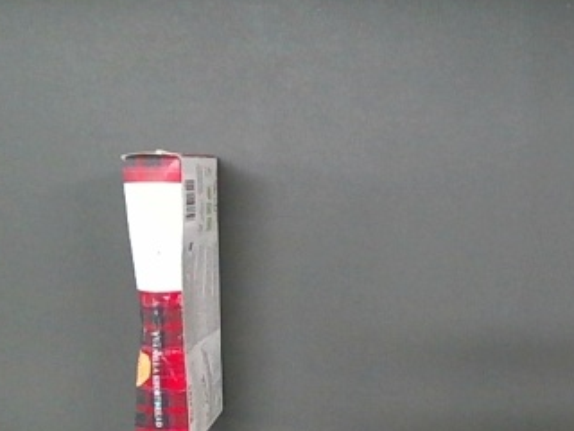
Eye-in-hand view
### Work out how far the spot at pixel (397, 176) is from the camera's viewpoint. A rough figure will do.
approximately 21 inches

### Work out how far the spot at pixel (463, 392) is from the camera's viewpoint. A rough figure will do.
approximately 21 inches

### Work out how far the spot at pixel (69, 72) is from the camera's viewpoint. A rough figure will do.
approximately 22 inches

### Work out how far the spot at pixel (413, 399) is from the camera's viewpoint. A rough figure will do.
approximately 22 inches

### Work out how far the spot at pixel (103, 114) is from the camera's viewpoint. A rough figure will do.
approximately 22 inches

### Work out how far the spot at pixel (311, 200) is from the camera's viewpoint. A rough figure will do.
approximately 22 inches

